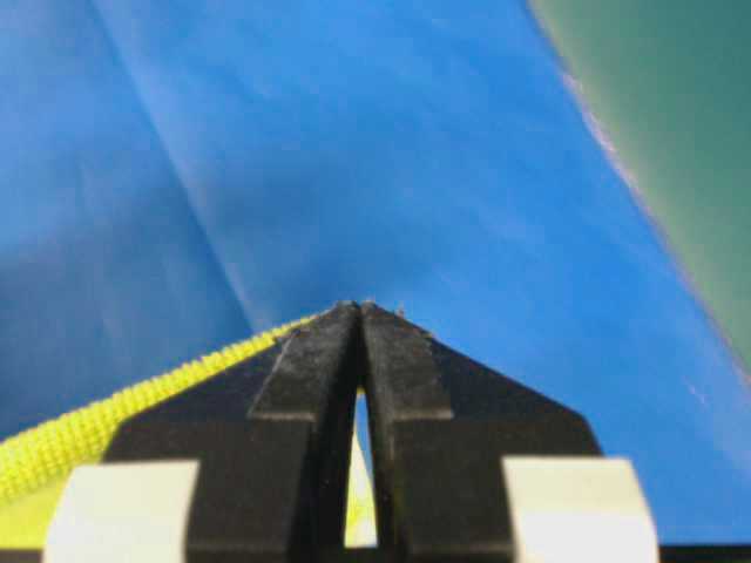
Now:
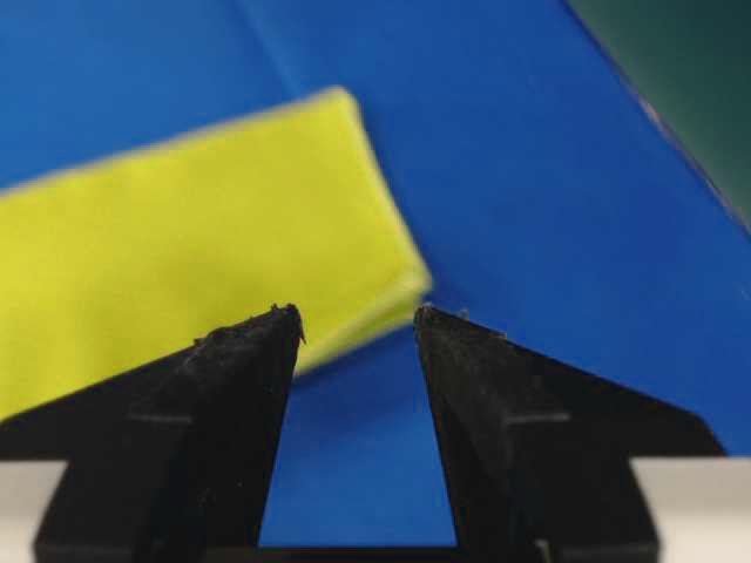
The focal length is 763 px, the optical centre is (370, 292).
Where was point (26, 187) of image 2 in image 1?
out of view
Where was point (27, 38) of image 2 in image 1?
out of view
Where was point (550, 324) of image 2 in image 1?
hidden
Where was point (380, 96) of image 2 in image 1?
[232, 75]
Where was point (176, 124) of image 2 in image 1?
out of view
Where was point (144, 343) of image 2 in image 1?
out of view
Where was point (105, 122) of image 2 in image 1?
out of view
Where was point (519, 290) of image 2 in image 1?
hidden
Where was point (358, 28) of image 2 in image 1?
out of view
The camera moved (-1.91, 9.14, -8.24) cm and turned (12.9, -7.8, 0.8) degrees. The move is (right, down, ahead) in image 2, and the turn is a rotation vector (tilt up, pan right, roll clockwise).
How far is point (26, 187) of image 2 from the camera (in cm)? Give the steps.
Match in image 1: out of view, so can't triangulate
Estimated depth ≈ 37.6 cm
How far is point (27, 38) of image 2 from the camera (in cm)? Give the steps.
Match in image 1: out of view, so can't triangulate
Estimated depth ≈ 43.9 cm
